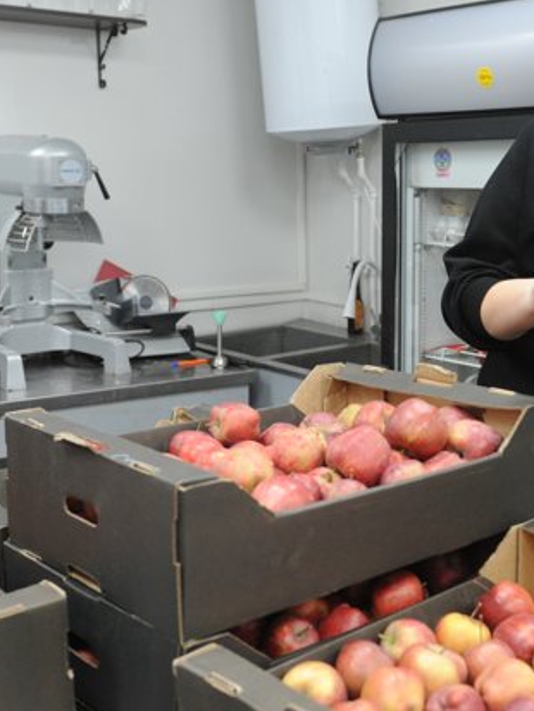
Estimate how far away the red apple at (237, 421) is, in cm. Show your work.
Edges: (207, 423), (260, 423)
True size ≈ 7.2 cm
Size in pixels = 260 - 207 = 53 px
Focal length ≈ 1010 px
Depth = focal length · true size / size in pixels = 1010 · 7.2 / 53 = 137.2 cm
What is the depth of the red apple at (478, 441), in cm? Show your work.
Edges: (447, 439), (502, 439)
True size ≈ 6.9 cm
Size in pixels = 502 - 447 = 55 px
Depth = focal length · true size / size in pixels = 1010 · 6.9 / 55 = 126.7 cm
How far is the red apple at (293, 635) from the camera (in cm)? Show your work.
Edges: (266, 648), (318, 630)
True size ≈ 5.9 cm
Size in pixels = √((318 - 266)² + (648 - 630)²) = 55 px
Depth = focal length · true size / size in pixels = 1010 · 5.9 / 55 = 108.3 cm
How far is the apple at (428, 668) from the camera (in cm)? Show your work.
Edges: (398, 665), (465, 665)
True size ≈ 6.6 cm
Size in pixels = 465 - 398 = 67 px
Depth = focal length · true size / size in pixels = 1010 · 6.6 / 67 = 99.5 cm
